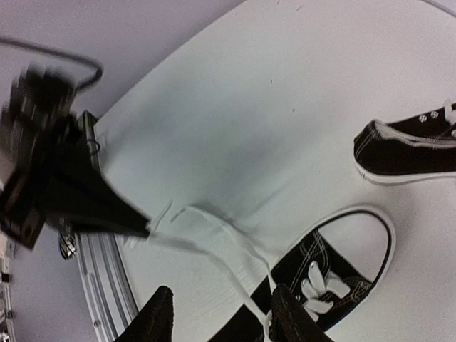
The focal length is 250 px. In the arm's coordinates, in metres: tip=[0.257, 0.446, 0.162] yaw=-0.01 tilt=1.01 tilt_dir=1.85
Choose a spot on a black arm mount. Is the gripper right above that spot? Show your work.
Black arm mount: at (54, 187)
Spot straight below the gripper: (291, 288)
Gap right in the image ≈ -0.108 m
Gap up in the image ≈ 0.056 m
Image right, in the arm's axes = (cos(yaw), sin(yaw)) = (cos(-0.01), sin(-0.01)) = (1.000, -0.010)
Image up, in the arm's axes = (-sin(yaw), cos(yaw)) = (0.010, 1.000)
Move = gap right × image right + gap up × image up = -0.108 × (1.000, -0.010) + 0.056 × (0.010, 1.000) = (-0.107, 0.057) m
Goal = tip + move = (0.257, 0.446) + (-0.107, 0.057) = (0.150, 0.503) m
Length of the move = √((-0.107)² + 0.057²) = 0.121 m
Lined up (within 0.02 m)? 0.121 ≥ 0.02, so no
